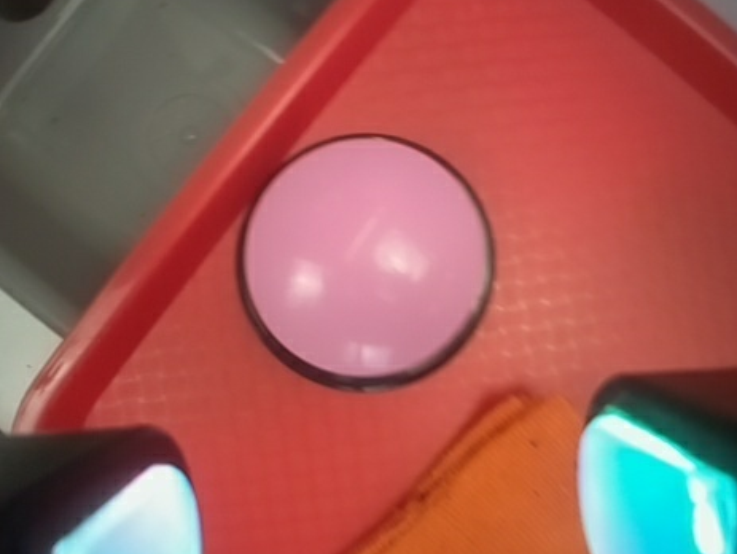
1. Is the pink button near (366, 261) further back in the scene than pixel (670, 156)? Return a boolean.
False
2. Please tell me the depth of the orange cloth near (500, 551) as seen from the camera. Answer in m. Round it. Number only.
0.17
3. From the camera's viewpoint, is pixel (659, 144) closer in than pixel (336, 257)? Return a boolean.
False
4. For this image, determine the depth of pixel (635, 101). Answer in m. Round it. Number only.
0.18
